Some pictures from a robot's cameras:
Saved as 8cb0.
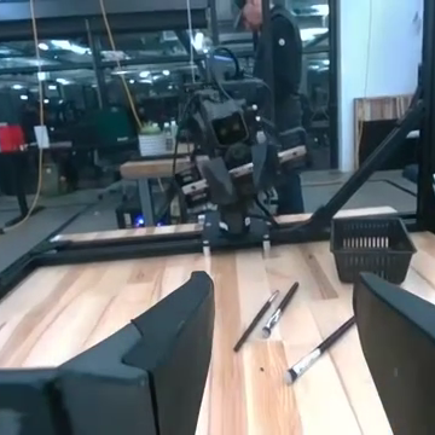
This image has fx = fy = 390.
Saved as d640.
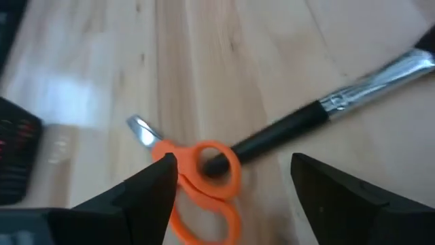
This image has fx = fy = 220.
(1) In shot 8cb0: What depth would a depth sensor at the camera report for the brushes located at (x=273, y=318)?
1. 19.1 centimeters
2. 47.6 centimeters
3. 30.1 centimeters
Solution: 2. 47.6 centimeters
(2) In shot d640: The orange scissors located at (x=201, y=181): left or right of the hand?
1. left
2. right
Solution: 1. left
